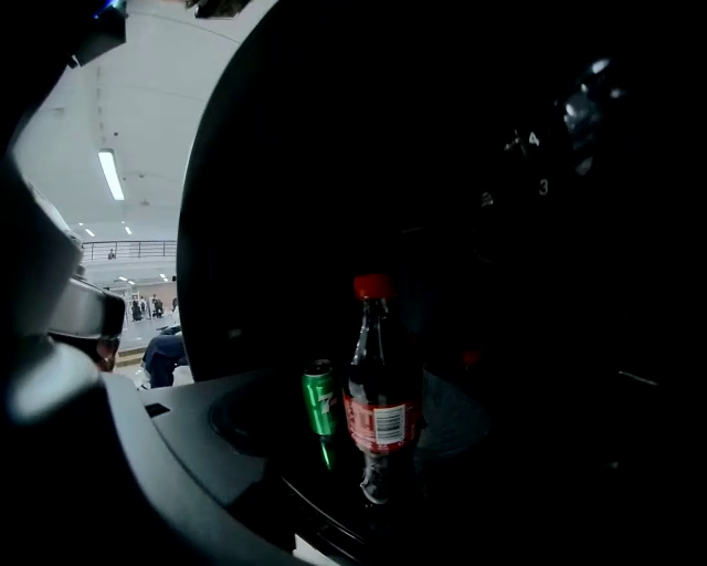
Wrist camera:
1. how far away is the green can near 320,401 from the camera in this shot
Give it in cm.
20.8 cm
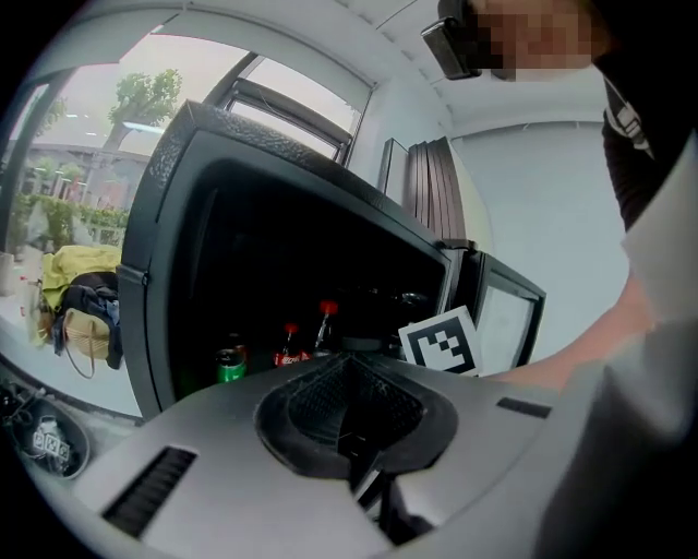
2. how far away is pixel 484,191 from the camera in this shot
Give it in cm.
116.4 cm
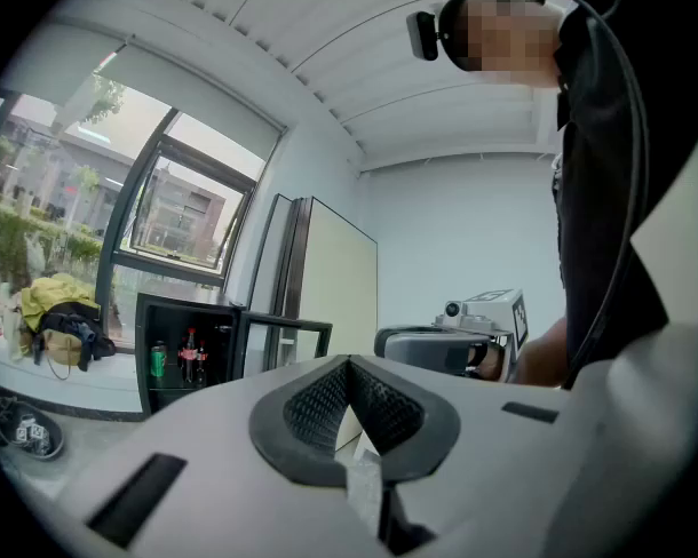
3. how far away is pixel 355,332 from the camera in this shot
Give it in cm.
132.5 cm
